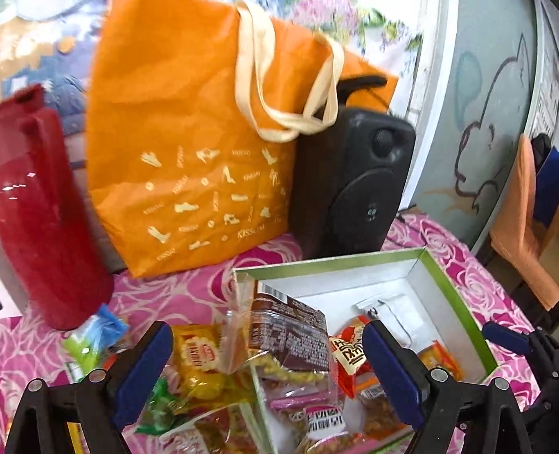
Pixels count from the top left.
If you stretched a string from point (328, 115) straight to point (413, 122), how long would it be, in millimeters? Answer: 295 millimetres
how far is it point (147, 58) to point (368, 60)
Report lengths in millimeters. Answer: 329 millimetres
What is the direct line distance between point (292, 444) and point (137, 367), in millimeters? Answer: 198 millimetres
